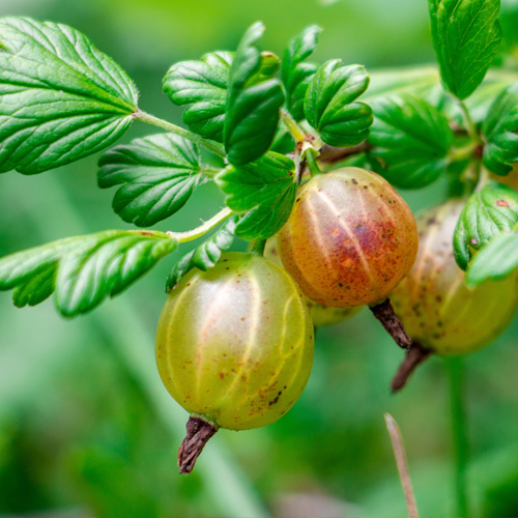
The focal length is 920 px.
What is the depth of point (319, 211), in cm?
10.4
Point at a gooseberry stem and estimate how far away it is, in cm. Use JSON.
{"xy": [180, 133], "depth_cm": 11.1}
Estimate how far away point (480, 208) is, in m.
0.109
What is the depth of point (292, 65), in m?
0.114
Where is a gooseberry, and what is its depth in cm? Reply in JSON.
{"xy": [233, 348], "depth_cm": 10.1}
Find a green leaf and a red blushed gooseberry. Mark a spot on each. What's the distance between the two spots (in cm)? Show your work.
Green leaf: pixel (251, 104), depth ≈ 9.5 cm
Red blushed gooseberry: pixel (351, 241), depth ≈ 10.3 cm
Difference across the image ≈ 1.8 cm
Depth difference = 10.3 − 9.5 = 0.8 cm
Straight-line distance = √(difference across the image² + depth difference²) = √(1.8² + 0.8²) = 2.0 cm
